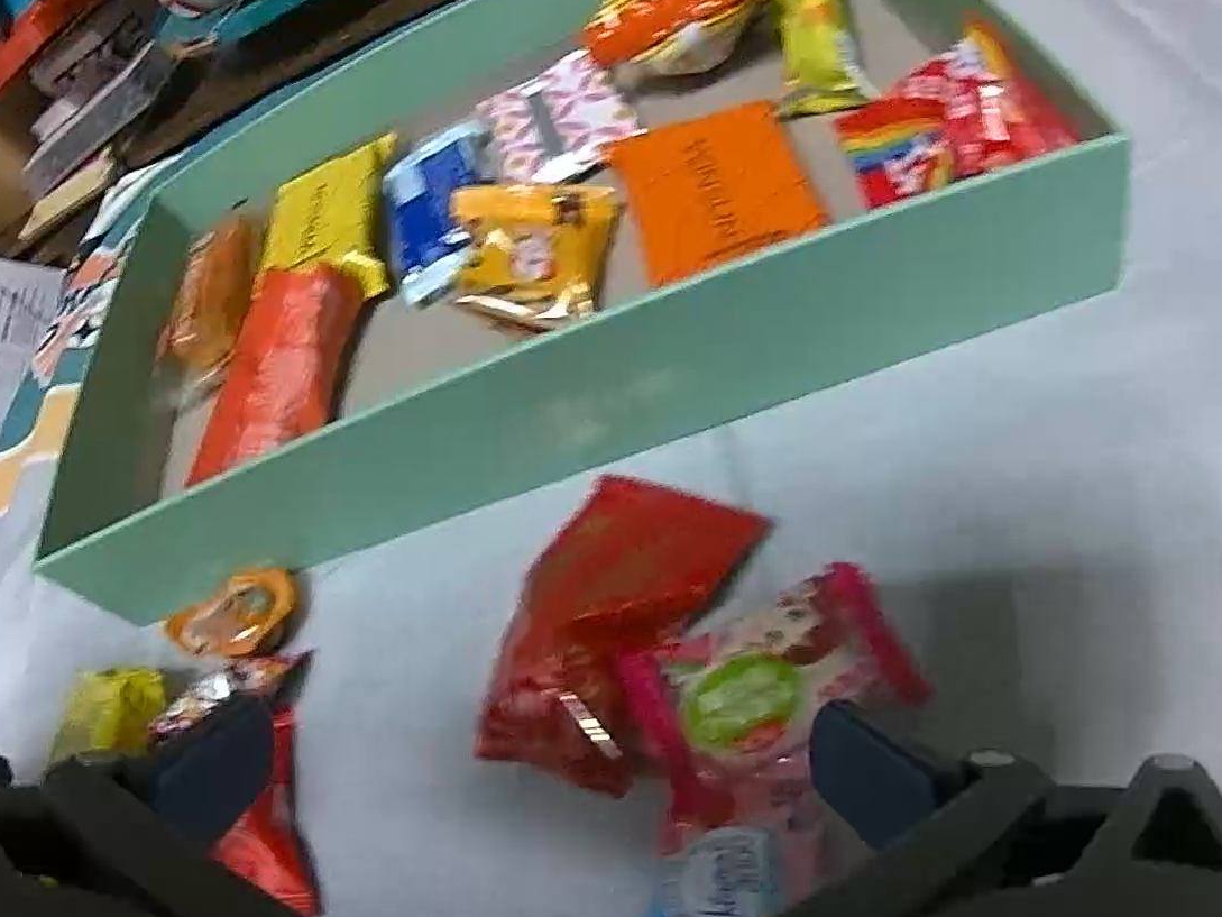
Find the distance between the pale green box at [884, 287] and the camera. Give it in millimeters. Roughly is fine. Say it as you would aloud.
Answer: one hundred ninety-six millimetres
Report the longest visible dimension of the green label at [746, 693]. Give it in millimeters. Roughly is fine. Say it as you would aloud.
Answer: twenty-nine millimetres
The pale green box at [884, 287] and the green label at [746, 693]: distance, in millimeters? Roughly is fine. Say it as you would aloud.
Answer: one hundred eight millimetres
